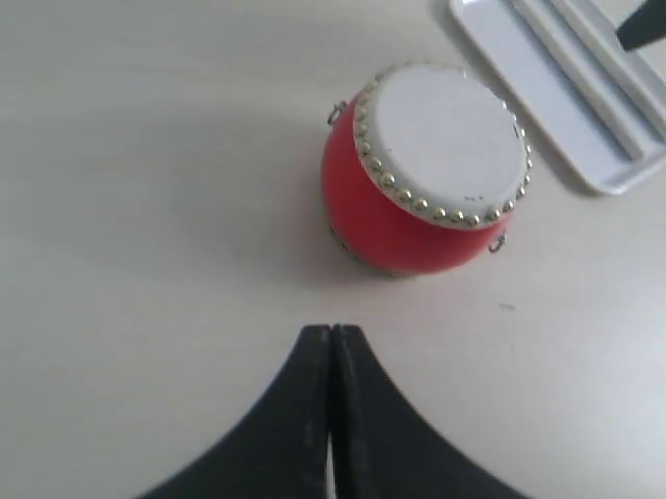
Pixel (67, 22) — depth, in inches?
16.3 in.

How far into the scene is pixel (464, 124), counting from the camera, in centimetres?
32.8 cm.

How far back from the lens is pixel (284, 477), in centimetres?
6.2 cm.

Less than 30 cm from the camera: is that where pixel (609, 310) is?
Nope.

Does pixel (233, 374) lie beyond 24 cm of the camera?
Yep.

